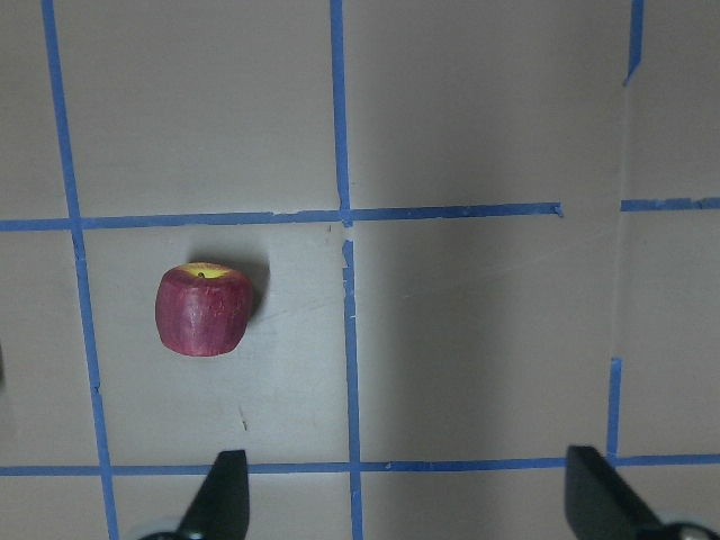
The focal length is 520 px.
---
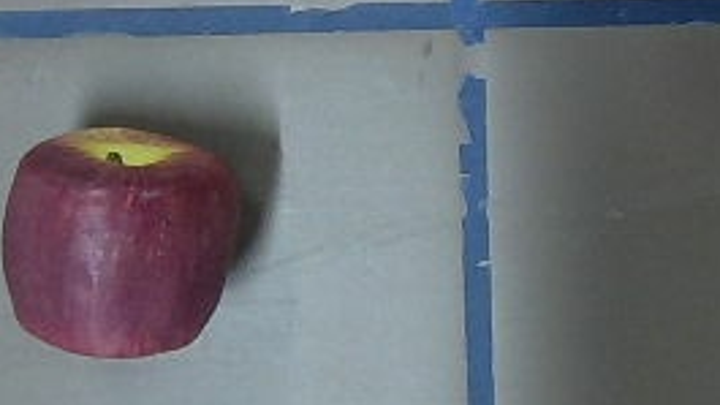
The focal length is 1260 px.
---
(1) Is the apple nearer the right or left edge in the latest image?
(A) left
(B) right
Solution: A
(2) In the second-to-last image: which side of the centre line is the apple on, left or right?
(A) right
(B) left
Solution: B
